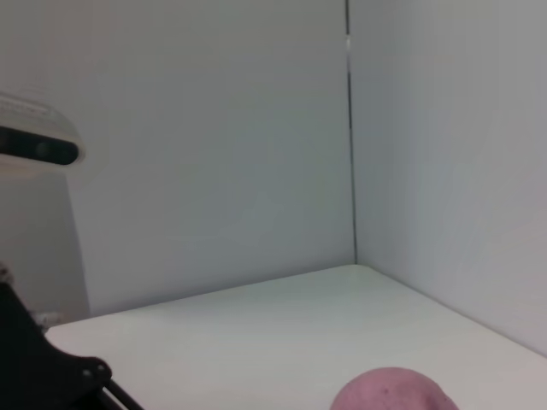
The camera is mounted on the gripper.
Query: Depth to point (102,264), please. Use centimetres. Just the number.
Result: 75.5
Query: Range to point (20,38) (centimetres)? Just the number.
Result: 67.0
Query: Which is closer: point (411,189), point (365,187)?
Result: point (411,189)
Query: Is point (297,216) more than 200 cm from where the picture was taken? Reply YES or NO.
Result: NO
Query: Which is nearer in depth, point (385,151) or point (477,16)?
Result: point (477,16)
